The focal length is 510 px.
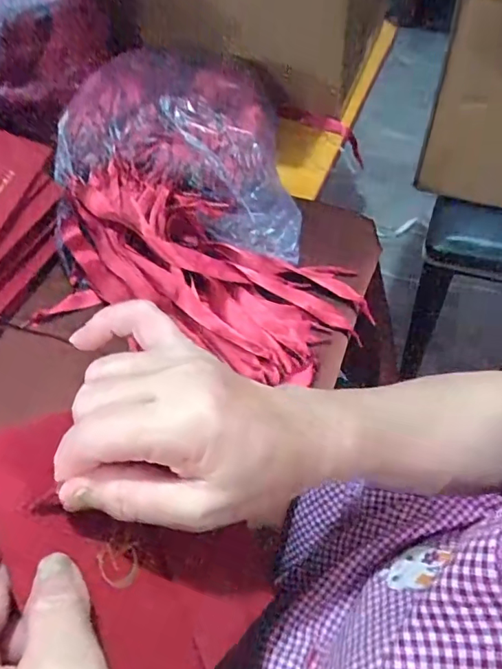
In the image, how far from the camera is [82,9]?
2.032 ft

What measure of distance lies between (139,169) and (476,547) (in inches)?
19.29

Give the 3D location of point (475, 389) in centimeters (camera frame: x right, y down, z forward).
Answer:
(15.0, 3.7, 34.2)

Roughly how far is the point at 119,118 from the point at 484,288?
497mm

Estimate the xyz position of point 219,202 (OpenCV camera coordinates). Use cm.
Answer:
(-3.4, -14.3, 55.1)

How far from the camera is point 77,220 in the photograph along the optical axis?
1.774 ft

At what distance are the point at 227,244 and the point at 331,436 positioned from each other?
327 millimetres

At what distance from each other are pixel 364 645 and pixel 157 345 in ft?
0.842

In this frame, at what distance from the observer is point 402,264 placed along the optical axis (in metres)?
1.339

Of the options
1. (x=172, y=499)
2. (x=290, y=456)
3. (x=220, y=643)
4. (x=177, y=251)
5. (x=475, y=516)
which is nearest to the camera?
(x=172, y=499)

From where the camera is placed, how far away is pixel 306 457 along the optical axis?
24.0cm

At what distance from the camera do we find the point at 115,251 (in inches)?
20.30

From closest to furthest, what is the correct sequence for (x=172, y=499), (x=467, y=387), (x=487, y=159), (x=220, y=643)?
(x=172, y=499) → (x=220, y=643) → (x=467, y=387) → (x=487, y=159)

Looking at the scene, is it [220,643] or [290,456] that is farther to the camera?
[220,643]

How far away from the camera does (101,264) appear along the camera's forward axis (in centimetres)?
52.6

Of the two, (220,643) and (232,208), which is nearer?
(220,643)

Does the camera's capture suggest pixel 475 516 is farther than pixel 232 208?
No

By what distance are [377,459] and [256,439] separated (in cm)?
9.6

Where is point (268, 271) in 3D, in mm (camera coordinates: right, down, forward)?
(18, -64, 521)

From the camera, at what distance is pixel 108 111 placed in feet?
1.966

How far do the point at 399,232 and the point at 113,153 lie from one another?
87.8cm

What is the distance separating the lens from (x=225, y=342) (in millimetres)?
456

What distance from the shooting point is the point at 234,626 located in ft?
0.877
